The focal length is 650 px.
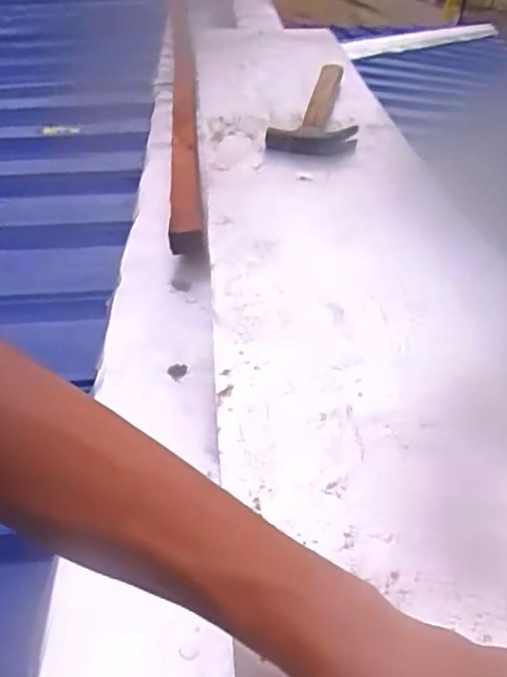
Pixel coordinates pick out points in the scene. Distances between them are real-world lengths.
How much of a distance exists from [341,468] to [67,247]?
1.037 metres

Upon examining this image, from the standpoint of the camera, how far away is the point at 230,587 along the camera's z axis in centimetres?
28.8

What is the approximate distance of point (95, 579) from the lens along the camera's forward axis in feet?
2.296

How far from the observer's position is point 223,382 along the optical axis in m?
0.507

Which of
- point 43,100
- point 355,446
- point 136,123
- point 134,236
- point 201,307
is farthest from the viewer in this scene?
point 43,100

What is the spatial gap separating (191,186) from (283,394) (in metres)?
0.857

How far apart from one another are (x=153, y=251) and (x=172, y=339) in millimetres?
230

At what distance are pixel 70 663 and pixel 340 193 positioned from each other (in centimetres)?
58.8

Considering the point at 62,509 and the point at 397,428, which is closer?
the point at 62,509

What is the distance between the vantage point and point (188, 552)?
0.288 m

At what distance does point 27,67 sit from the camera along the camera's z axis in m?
2.335

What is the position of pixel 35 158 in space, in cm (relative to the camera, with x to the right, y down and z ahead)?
(-55.4, -45.9, 163.7)

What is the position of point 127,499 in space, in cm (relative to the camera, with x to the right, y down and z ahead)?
(-5.6, 7.1, 29.2)

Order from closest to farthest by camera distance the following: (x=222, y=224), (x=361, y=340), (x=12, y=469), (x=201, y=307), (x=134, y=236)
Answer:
1. (x=12, y=469)
2. (x=361, y=340)
3. (x=222, y=224)
4. (x=201, y=307)
5. (x=134, y=236)

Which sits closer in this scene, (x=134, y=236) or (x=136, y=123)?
(x=134, y=236)

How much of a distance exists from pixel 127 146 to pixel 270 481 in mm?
1436

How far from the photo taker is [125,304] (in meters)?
1.149

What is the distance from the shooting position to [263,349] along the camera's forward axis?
1.759 feet

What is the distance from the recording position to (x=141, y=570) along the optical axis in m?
0.301

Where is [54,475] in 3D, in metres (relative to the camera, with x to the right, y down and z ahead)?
(-0.085, 0.058, 0.285)

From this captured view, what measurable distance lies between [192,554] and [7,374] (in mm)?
115

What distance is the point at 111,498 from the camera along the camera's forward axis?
0.291 metres
